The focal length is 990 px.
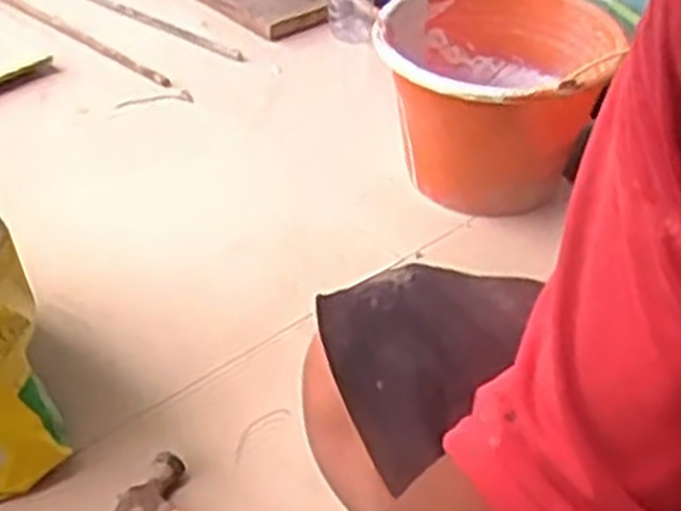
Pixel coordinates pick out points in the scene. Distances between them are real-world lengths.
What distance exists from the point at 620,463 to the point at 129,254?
838 millimetres

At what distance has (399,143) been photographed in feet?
4.044

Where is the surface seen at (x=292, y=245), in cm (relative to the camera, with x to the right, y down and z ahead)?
(-5.4, -1.1, 113.2)

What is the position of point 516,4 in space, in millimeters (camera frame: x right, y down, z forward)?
(213, -303, 1197)

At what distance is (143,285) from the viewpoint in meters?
1.081

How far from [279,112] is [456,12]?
274 millimetres

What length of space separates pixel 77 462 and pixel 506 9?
0.726 meters

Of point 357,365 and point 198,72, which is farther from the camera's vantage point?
point 198,72

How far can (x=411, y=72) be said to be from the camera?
1058 millimetres

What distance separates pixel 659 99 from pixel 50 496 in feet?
2.265

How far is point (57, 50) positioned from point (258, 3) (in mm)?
301

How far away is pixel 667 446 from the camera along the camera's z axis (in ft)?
1.081

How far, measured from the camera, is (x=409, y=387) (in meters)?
0.509

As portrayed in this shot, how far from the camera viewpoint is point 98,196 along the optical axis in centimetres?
117.4

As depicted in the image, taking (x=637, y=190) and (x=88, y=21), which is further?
(x=88, y=21)

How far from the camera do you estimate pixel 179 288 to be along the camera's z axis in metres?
1.082

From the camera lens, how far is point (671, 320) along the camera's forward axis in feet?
0.980

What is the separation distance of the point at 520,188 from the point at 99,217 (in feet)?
1.584

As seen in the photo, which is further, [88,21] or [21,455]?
[88,21]

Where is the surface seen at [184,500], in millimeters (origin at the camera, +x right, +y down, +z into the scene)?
(-131, 207, 843)

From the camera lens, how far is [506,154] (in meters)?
1.110

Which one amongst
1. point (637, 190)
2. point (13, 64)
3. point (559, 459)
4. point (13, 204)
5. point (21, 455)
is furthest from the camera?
point (13, 64)

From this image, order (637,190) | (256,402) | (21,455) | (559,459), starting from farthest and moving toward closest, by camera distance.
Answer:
1. (256,402)
2. (21,455)
3. (559,459)
4. (637,190)
